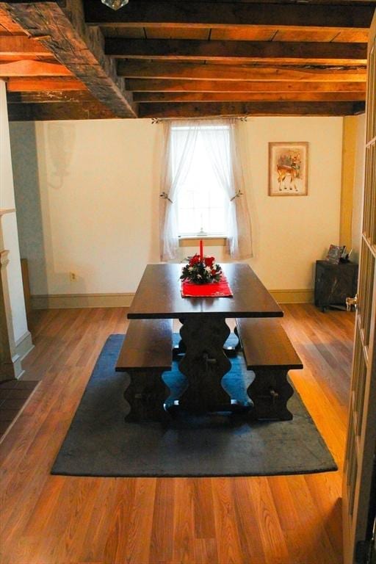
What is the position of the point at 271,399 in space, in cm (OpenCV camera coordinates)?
(54, 76, 301)

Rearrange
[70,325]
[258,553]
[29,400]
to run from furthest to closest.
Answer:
[70,325]
[29,400]
[258,553]

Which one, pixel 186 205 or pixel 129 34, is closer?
pixel 129 34

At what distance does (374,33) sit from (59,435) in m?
2.70

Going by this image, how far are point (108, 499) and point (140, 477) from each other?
0.22m

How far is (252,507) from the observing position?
2.28 meters

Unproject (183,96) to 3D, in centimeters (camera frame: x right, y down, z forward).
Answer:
(-4, -178, 448)

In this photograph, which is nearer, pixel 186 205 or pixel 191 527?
pixel 191 527

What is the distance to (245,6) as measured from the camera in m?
2.31

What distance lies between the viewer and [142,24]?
7.52ft

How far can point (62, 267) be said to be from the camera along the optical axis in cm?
584

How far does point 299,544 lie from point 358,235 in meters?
4.23

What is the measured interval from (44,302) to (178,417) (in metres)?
3.36

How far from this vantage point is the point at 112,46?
277 cm

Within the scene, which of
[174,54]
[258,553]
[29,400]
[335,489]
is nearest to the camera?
[258,553]

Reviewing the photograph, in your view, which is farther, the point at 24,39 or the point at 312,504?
the point at 24,39

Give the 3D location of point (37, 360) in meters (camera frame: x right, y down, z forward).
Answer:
(-1.35, 0.71, 4.17)

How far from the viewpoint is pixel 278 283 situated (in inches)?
233

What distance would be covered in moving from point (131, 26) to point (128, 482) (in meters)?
2.34

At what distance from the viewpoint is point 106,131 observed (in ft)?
18.0

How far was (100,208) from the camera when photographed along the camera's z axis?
5699mm

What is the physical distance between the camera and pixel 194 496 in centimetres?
237

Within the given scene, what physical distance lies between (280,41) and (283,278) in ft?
11.0
